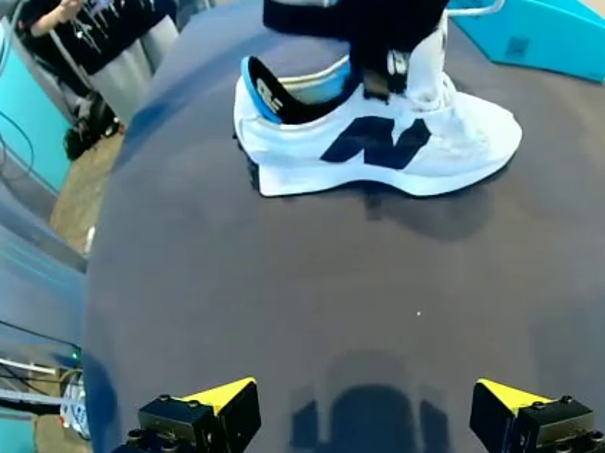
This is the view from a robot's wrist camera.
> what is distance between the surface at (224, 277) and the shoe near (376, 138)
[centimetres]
Around 18.9 centimetres, point to point.
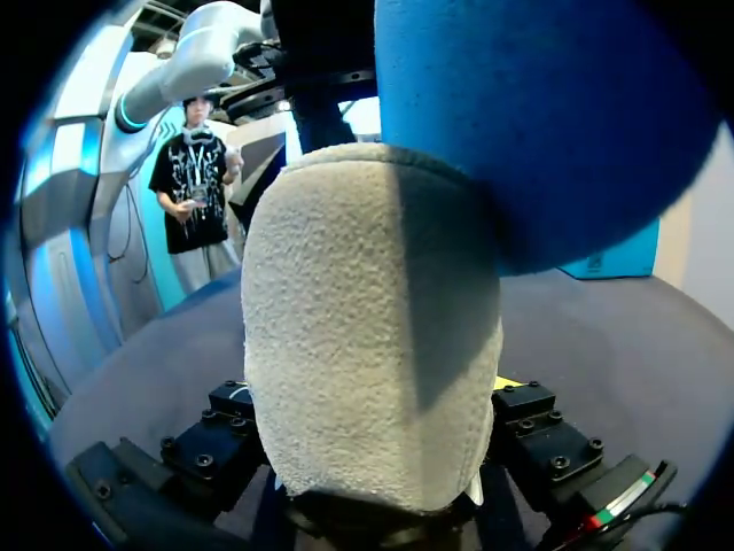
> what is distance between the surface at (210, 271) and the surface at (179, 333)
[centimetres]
Around 115.8 centimetres, point to point.
